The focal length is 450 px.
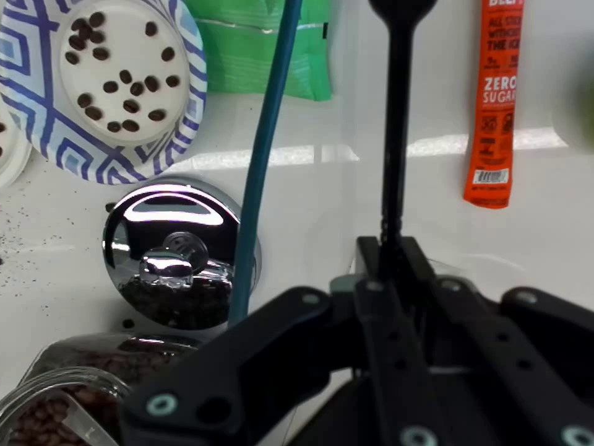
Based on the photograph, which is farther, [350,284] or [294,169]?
[294,169]

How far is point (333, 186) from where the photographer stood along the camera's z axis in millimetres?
336

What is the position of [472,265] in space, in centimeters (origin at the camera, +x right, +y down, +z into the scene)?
(13.2, 3.2, 34.0)

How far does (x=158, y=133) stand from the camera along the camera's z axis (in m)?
0.338

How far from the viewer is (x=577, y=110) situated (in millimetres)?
292

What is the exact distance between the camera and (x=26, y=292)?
0.411 metres

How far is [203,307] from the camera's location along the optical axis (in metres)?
0.373

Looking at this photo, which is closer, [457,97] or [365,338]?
[365,338]

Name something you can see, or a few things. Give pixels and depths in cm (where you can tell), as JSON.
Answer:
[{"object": "shiny lid", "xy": [180, 254], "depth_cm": 35.7}, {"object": "black ladle", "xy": [395, 123]}]

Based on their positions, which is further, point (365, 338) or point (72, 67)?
point (72, 67)

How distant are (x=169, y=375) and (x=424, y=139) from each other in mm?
265

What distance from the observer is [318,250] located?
35.7cm

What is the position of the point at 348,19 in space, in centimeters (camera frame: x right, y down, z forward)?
(3.3, -13.3, 29.6)

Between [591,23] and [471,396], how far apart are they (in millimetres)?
282

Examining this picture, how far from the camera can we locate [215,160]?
1.129 feet

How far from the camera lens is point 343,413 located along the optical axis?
0.277ft

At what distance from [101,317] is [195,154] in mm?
180

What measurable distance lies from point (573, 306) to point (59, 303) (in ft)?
1.356
